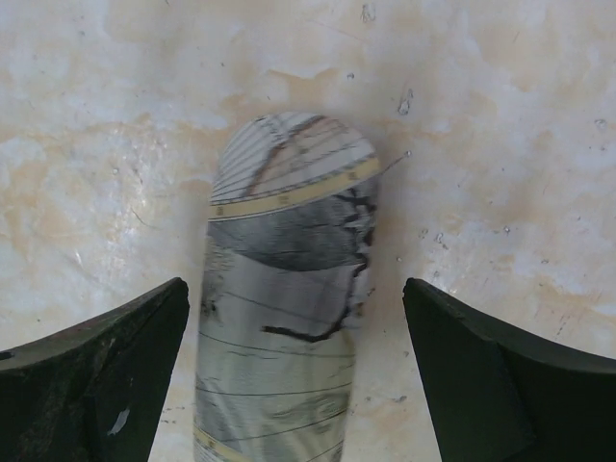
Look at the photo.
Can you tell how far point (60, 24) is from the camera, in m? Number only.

0.155

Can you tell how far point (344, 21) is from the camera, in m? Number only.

0.149

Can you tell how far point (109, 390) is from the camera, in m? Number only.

0.087

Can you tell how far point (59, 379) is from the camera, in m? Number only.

0.069

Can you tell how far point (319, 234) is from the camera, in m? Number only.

0.128

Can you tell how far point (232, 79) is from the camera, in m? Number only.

0.155

